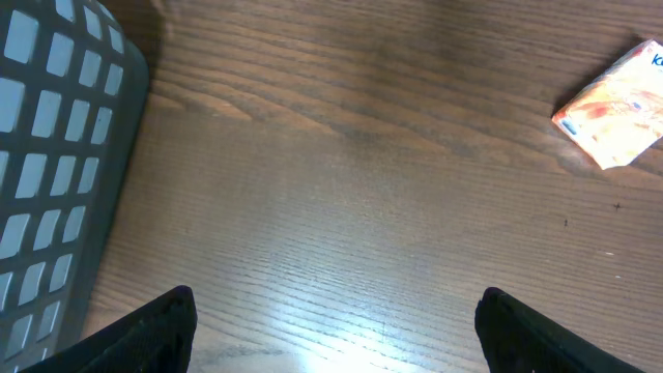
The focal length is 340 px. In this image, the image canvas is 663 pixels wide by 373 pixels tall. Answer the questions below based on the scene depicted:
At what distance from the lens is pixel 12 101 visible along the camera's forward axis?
0.17 metres

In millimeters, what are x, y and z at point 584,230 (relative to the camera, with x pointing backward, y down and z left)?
(-253, 32, -190)

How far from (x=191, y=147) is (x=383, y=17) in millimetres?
193

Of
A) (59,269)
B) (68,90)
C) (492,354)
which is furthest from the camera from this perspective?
(59,269)

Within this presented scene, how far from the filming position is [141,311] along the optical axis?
0.08 meters

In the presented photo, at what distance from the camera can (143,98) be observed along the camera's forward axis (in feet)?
0.93

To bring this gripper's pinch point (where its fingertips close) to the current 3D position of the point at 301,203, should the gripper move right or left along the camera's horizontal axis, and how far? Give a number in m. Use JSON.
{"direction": "left", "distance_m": 0.026}

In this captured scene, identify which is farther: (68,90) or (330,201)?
(330,201)

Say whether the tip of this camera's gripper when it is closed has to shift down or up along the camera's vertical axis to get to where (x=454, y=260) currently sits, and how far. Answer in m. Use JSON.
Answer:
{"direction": "down", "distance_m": 0.023}

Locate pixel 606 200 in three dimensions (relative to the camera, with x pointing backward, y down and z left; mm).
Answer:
(-251, 10, -205)

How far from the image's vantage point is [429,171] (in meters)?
0.27

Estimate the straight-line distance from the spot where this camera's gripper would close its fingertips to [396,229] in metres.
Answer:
0.18

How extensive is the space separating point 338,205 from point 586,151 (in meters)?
0.19

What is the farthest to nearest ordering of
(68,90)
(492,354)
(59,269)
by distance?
(59,269) → (68,90) → (492,354)

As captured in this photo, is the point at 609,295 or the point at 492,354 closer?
the point at 492,354

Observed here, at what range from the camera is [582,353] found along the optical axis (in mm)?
60

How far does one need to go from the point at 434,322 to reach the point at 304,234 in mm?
125

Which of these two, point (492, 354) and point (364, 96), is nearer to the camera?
point (492, 354)

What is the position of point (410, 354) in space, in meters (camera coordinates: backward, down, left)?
(-0.268, 0.134, -0.061)

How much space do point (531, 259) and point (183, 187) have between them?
0.948 ft

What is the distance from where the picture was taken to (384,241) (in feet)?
0.89

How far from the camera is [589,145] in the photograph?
23.9cm

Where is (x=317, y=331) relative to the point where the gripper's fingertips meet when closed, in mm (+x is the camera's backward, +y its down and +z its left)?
(-181, 84, 13)

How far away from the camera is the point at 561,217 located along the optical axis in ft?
0.84

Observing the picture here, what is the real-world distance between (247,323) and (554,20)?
345mm

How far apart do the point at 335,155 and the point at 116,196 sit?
0.19 m

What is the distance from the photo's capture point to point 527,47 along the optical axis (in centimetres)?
25.7
